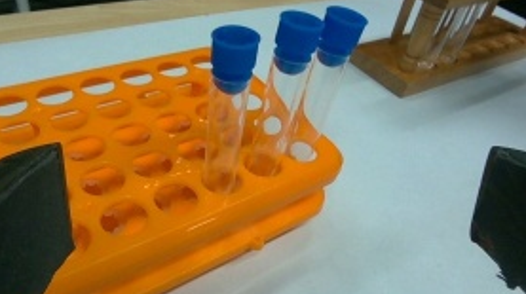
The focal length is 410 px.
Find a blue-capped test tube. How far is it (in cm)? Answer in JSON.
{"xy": [236, 40], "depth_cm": 14.1}
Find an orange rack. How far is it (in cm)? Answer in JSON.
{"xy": [160, 230], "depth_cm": 15.5}
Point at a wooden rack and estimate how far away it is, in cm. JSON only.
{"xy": [502, 42], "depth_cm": 42.5}
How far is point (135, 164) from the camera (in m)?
0.183
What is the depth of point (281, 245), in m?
0.216
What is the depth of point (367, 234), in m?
0.228
